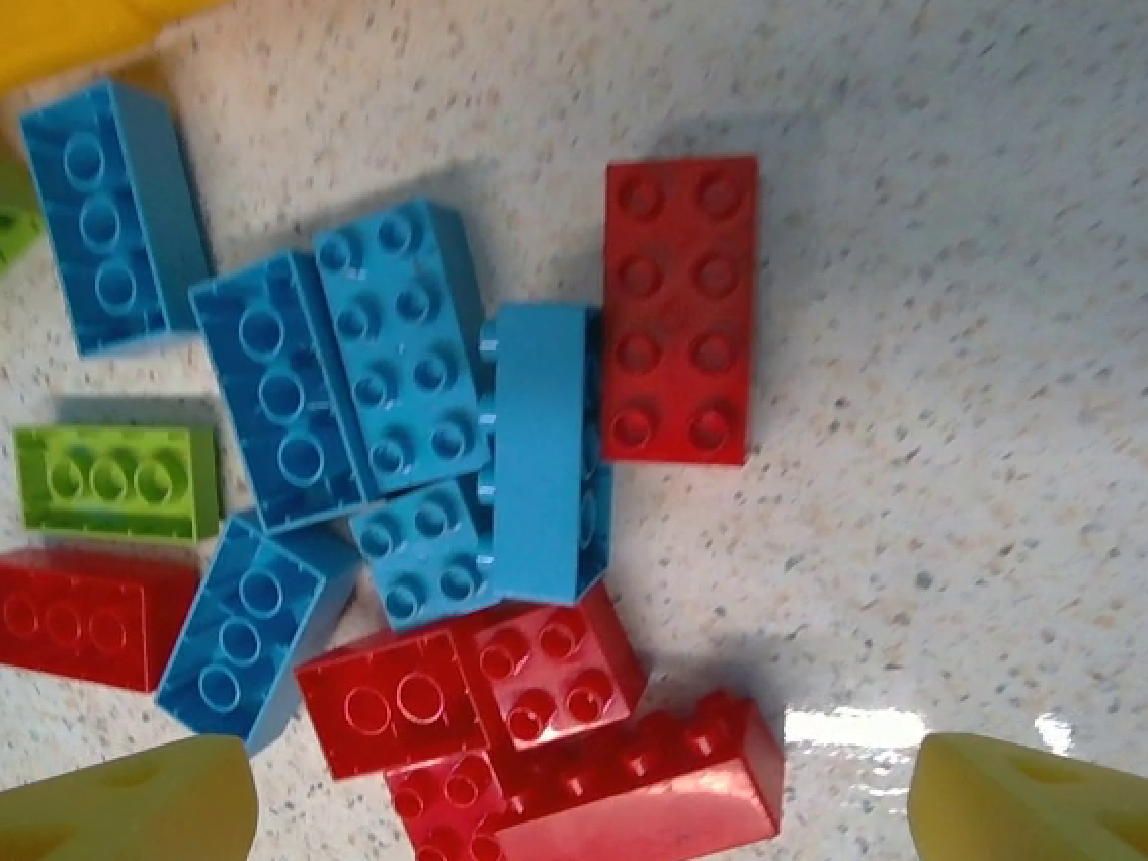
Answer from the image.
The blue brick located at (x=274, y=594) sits 211 mm from the camera.
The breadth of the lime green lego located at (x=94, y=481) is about 32 mm.
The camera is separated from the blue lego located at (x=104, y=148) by 197 mm.
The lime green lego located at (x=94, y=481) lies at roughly 226 mm from the camera.
